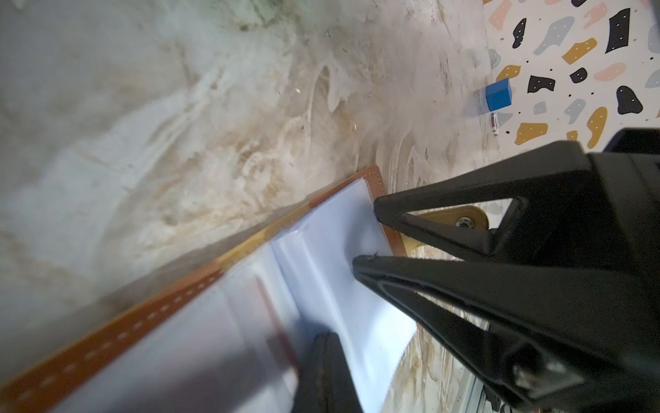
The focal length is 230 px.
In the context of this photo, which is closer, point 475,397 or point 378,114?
point 378,114

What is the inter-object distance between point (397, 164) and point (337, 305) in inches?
4.05

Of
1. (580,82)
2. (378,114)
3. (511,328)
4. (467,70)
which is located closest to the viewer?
(511,328)

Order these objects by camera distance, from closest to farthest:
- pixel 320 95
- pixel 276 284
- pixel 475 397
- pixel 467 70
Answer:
pixel 276 284 < pixel 320 95 < pixel 475 397 < pixel 467 70

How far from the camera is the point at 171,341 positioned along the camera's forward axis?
6.1 cm

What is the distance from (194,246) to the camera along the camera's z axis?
70 millimetres

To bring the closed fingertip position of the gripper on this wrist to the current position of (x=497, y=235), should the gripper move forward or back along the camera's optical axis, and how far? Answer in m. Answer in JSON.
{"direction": "forward", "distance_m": 0.020}

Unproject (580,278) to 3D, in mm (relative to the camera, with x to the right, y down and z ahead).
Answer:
(67, 16, 61)

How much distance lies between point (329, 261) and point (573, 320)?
74 mm

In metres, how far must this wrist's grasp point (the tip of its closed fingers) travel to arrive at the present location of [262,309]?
0.03

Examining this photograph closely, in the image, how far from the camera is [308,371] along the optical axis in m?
0.07

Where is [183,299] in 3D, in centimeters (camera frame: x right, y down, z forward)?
(-4.0, 2.2, 6.5)

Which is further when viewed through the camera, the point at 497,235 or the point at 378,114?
the point at 378,114

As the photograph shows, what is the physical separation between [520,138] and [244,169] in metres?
0.63

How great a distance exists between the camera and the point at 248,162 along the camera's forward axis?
0.277ft

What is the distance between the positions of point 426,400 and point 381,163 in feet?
0.53

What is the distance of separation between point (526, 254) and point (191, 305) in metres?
0.14

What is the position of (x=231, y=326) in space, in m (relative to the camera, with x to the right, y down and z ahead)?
(-0.030, 0.033, 0.072)

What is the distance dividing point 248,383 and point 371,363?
0.07 m

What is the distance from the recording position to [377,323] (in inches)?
4.77

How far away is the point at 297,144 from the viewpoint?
0.330ft

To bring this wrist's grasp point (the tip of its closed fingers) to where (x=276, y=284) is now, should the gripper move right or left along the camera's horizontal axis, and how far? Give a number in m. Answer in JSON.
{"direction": "left", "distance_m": 0.019}

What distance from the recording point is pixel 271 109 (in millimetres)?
93

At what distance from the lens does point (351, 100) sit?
130 mm

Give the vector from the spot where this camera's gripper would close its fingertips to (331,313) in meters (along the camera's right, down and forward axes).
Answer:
(0.002, -0.012, 0.002)

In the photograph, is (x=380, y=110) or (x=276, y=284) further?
(x=380, y=110)

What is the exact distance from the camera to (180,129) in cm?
7.0
